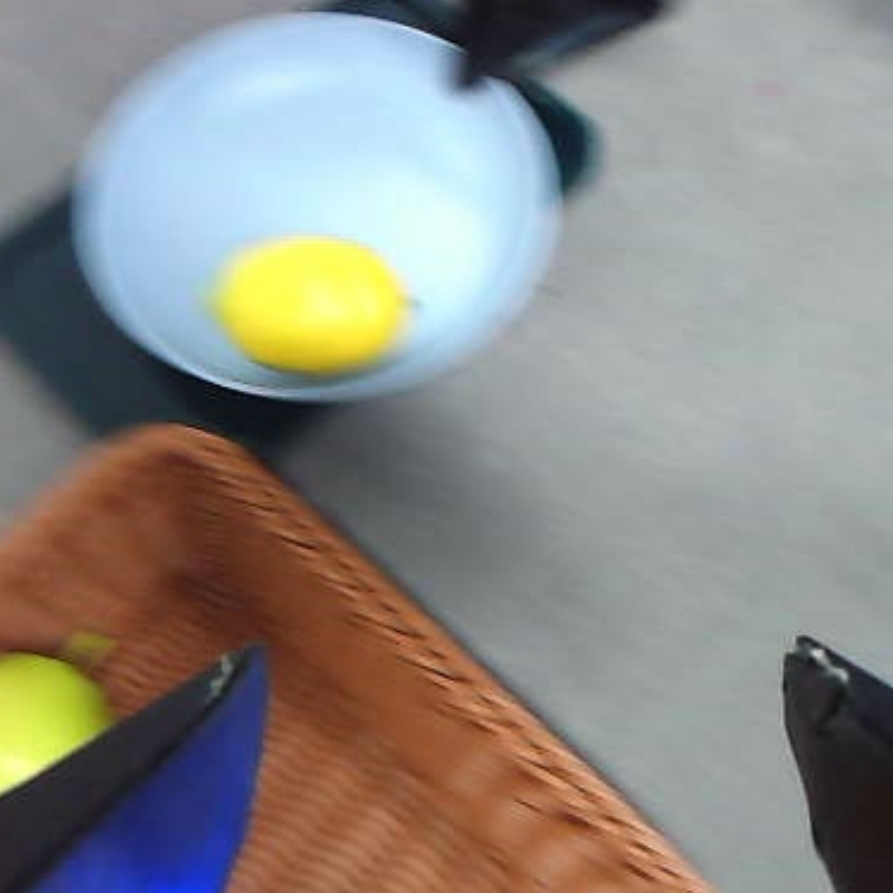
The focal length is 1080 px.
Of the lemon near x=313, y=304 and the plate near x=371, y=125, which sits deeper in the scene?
The plate.
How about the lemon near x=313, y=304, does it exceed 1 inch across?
Yes.
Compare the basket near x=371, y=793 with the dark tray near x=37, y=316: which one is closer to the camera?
The basket.
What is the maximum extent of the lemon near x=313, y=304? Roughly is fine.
~3 inches.
